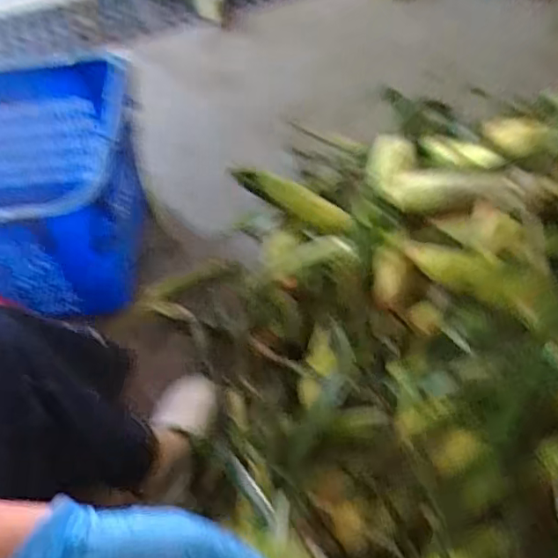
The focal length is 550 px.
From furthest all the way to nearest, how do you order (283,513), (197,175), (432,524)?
(197,175), (432,524), (283,513)

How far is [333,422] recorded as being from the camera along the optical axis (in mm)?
706

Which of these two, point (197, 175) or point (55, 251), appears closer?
point (55, 251)

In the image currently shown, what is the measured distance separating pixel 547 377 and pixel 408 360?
0.570 feet

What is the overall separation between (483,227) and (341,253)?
0.645 feet

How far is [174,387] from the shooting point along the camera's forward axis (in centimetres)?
86.6

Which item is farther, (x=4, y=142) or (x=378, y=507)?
(x=4, y=142)

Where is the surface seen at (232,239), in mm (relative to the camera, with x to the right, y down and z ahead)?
(-92, -78, 1097)

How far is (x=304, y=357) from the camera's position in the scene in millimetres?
805

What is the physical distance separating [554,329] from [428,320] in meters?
0.162

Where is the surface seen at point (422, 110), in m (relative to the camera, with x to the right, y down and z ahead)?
(0.285, -0.334, 1.092)

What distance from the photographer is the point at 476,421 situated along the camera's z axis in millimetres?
677

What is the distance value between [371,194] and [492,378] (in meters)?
0.357

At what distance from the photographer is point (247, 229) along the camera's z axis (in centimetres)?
107.1

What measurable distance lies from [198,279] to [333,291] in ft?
0.819

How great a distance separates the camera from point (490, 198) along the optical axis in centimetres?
71.3

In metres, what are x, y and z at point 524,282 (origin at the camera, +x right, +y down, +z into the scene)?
(0.302, 0.005, 0.679)

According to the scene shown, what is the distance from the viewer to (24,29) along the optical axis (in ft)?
5.068

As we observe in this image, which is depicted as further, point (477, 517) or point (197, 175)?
point (197, 175)

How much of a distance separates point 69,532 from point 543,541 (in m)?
0.586

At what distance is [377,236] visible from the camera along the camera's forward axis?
2.697 feet

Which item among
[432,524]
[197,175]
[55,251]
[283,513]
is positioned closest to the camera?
[283,513]

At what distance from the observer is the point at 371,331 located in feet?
2.592
